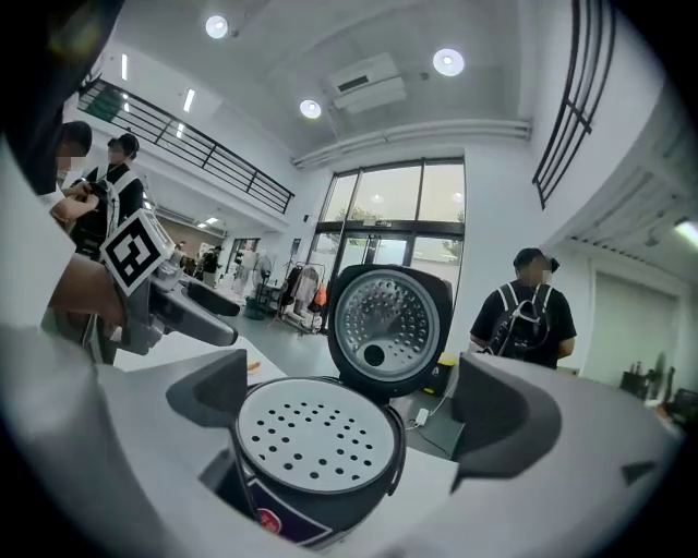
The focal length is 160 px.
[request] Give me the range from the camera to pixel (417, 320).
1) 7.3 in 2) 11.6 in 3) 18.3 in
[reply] 2
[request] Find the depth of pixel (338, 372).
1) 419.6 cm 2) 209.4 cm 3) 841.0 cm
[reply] 2
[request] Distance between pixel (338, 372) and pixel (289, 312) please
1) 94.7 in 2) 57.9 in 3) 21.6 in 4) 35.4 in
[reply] 1
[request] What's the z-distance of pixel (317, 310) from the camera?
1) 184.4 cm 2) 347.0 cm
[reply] 2
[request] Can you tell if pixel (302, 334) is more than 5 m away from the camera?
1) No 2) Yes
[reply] 1
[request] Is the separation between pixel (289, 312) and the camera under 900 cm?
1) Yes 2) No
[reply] 1
